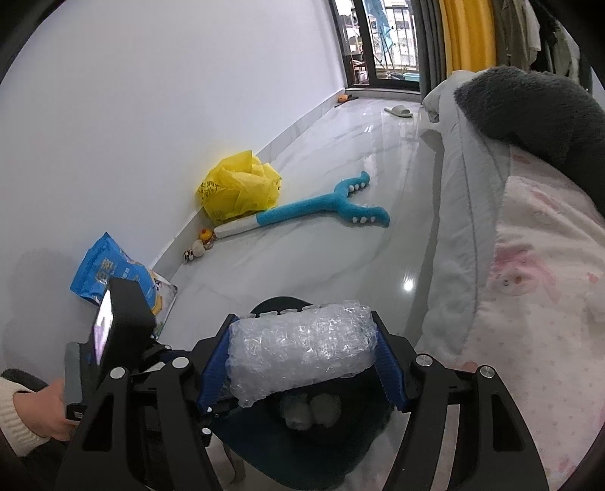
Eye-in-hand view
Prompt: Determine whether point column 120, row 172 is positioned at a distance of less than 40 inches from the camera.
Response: Yes

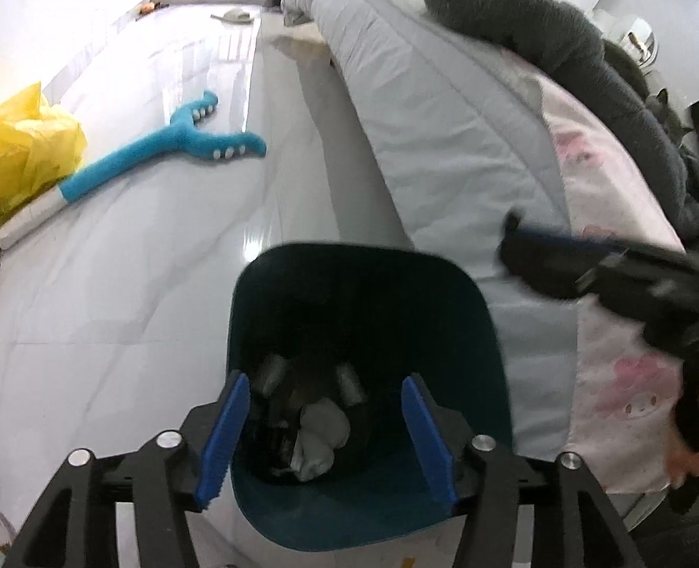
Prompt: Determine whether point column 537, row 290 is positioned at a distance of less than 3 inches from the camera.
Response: No

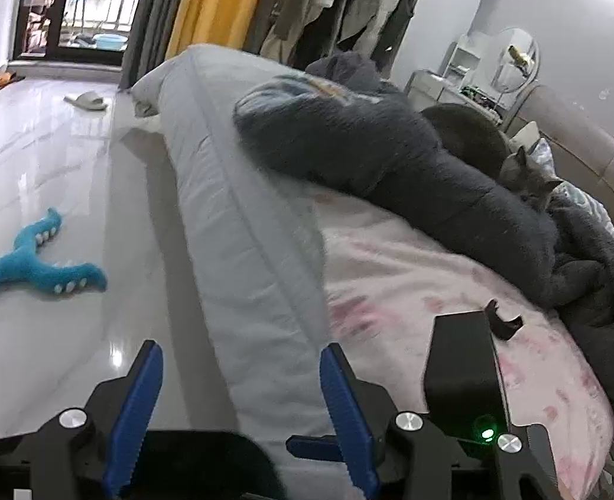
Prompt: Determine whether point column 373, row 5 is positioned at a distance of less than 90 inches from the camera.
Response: Yes

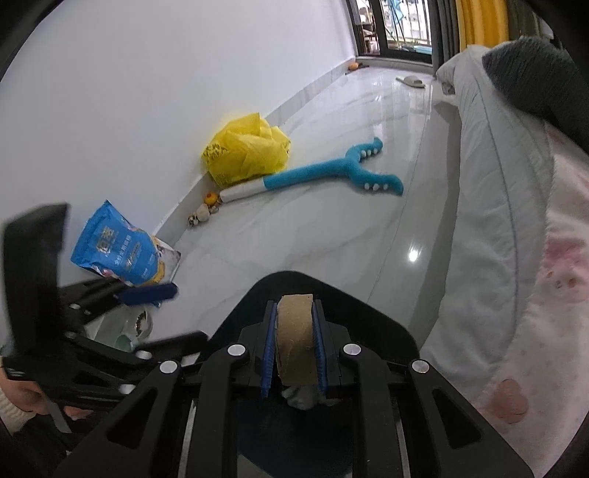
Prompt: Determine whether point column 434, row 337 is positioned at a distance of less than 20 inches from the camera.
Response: Yes

